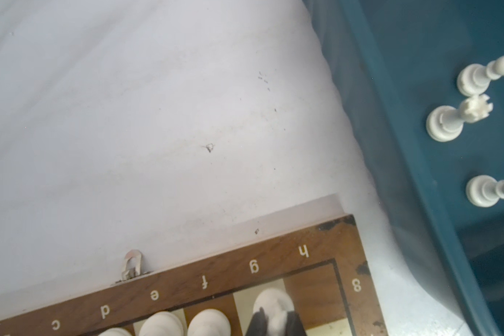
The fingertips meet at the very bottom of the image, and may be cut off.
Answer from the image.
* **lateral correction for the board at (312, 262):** right
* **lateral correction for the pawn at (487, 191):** right
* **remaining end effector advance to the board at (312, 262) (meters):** 0.03
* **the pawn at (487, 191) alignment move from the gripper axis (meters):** 0.11 to the right, 0.03 up
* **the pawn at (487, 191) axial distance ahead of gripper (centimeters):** 5
